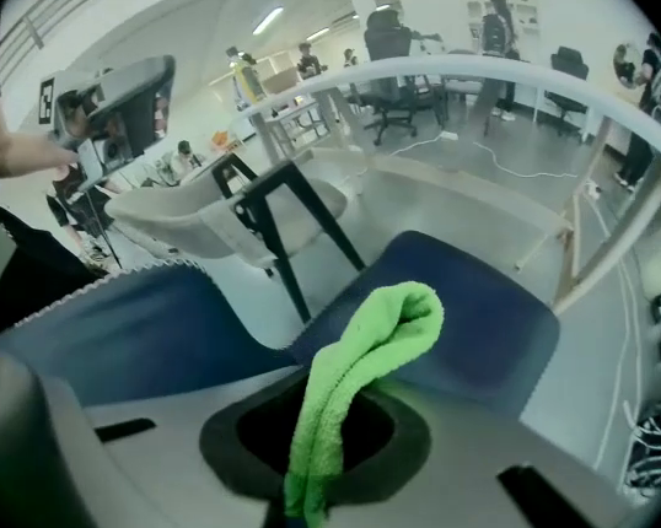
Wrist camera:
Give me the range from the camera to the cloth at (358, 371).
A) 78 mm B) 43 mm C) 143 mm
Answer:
A)
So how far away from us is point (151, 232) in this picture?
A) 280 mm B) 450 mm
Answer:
A)
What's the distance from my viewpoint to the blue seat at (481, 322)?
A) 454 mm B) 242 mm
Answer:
B)
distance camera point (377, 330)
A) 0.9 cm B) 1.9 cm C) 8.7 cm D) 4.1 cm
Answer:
C)
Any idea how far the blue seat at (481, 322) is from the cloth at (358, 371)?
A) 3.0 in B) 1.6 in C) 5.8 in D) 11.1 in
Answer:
D)
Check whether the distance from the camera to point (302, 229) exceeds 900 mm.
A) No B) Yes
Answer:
A)
